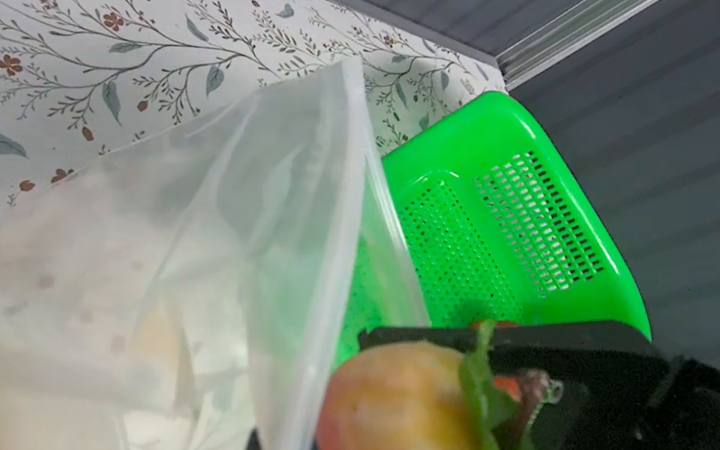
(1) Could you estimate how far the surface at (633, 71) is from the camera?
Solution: 0.778 m
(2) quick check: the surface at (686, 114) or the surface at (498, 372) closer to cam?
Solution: the surface at (498, 372)
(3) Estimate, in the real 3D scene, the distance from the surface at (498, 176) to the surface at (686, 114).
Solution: 0.273 m
